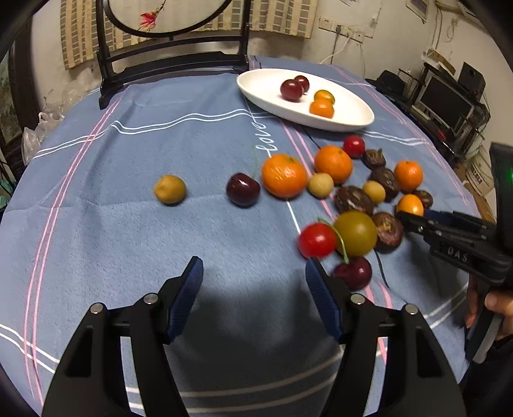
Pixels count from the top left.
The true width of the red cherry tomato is 0.029 m.
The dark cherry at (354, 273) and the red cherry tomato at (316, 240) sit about 0.037 m from each other.
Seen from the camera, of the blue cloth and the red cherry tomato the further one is the blue cloth.
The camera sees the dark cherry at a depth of 0.120 m.
